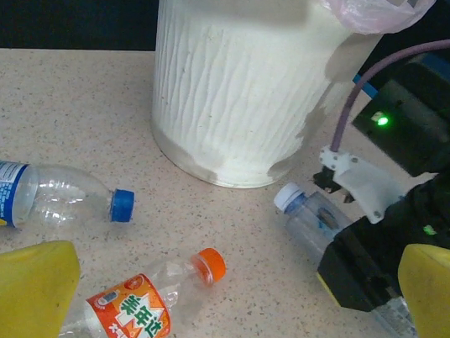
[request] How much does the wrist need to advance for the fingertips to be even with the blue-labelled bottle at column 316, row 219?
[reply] Looks like 202mm.
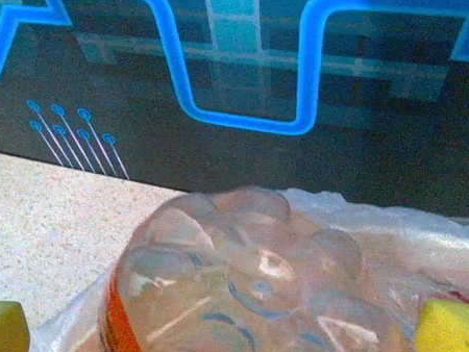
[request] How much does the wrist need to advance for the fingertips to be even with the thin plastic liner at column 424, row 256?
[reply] Looks like 53mm.
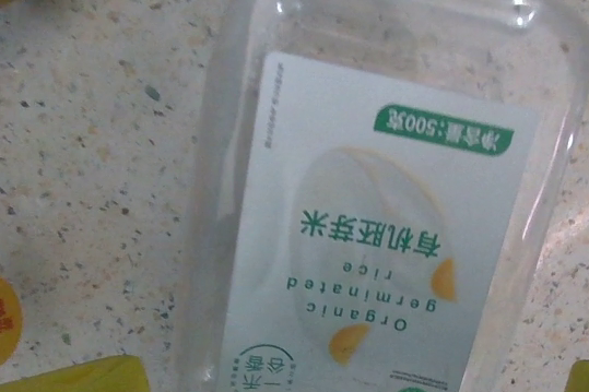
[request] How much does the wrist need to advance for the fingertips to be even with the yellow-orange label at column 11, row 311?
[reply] Looks like 33mm.
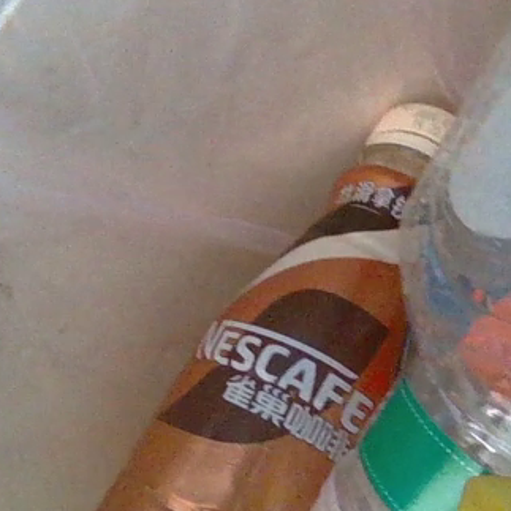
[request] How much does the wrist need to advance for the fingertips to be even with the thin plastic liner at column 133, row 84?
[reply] Looks like 71mm.
